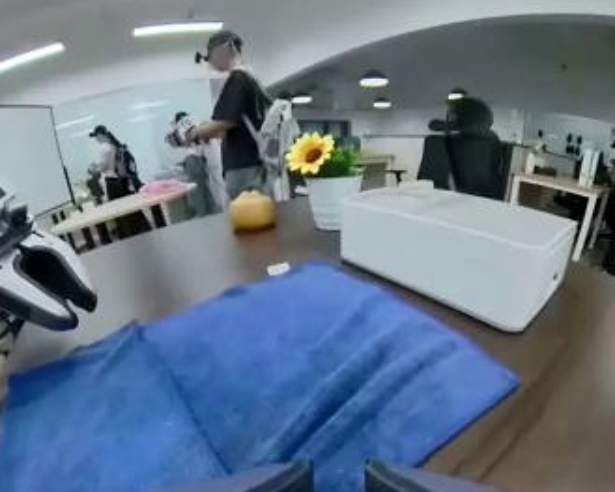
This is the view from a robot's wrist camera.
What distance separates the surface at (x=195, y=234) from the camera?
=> 62.4 cm.
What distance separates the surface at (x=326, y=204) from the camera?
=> 53.3 cm.
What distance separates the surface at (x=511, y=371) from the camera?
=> 16.9 cm.
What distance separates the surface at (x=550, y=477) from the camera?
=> 8.6 cm.
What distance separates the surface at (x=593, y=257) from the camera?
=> 208.1 cm.
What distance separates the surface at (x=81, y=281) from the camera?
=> 25.7 cm.
